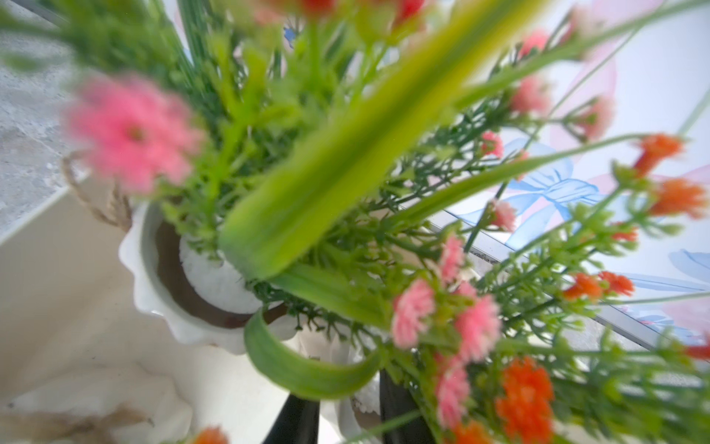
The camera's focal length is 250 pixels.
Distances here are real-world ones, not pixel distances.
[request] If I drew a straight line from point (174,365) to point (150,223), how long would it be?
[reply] around 3.8 in
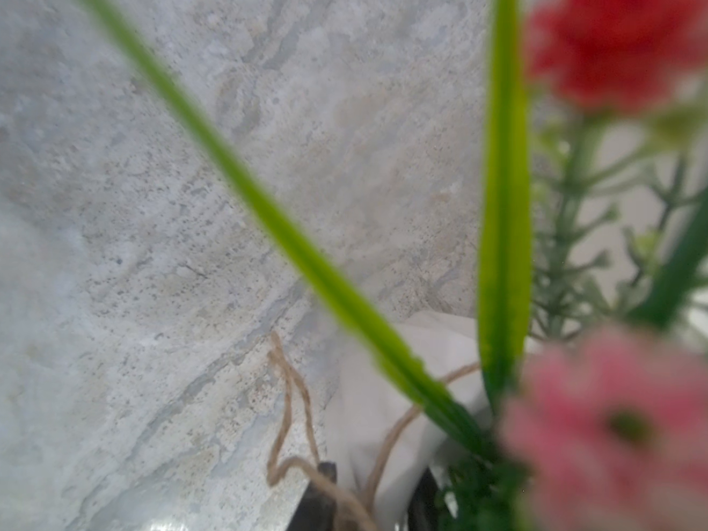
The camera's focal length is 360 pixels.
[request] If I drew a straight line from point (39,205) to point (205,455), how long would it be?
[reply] around 4.2 in
